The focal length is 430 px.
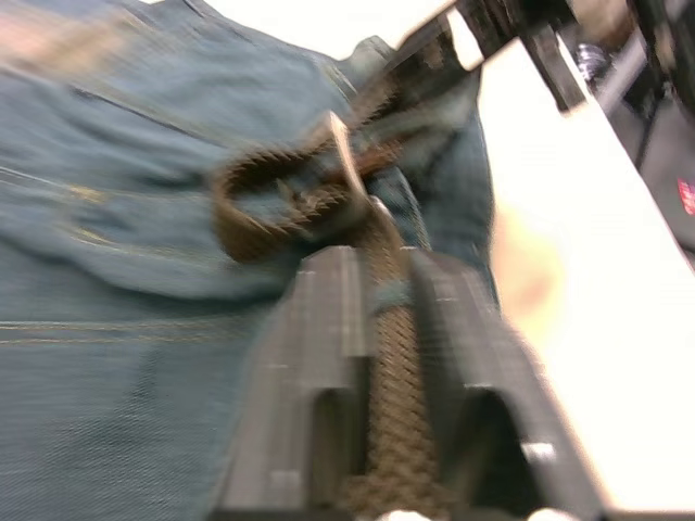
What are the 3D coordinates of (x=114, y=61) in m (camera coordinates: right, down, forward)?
(-0.193, -0.164, 0.351)

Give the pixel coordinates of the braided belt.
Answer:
(393, 435)

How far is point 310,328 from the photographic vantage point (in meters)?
0.065

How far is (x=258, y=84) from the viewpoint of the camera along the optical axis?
36.2 centimetres

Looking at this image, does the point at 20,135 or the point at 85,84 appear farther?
the point at 85,84

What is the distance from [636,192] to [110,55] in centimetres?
44.9

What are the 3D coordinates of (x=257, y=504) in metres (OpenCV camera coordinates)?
(-0.012, 0.034, 0.059)

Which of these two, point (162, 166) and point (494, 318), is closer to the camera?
point (494, 318)

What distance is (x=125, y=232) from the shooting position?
8.34 inches

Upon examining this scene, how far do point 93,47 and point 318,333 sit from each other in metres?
0.413

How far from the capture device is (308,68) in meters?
0.388

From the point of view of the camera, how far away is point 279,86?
363 millimetres

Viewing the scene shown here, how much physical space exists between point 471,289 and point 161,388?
14.2cm

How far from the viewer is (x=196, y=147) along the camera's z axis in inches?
11.19

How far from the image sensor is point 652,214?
1.062ft

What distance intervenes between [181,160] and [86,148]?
0.058 m

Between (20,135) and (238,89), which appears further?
(238,89)

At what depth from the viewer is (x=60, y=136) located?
0.869ft
